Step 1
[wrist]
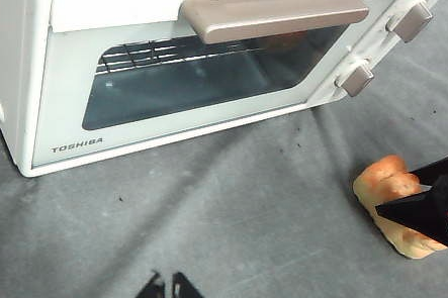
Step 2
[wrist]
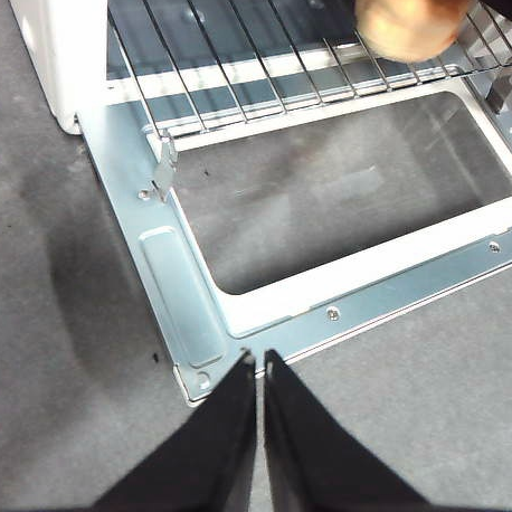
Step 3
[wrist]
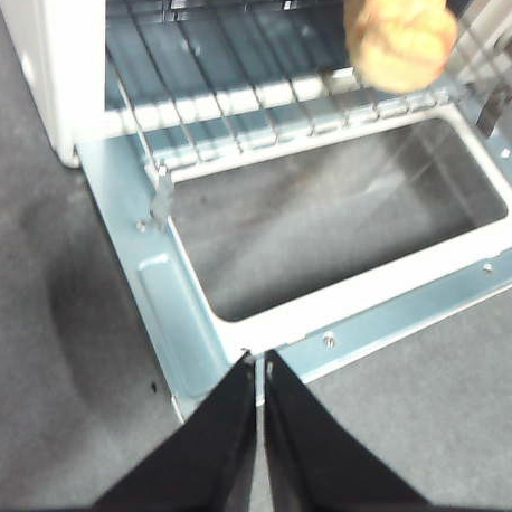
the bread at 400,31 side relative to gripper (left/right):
right
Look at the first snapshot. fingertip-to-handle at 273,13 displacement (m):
0.061 right / 0.067 up / 0.171 forward
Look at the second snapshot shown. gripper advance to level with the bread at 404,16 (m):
0.208
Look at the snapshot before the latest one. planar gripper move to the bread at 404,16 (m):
0.083 right / 0.092 up
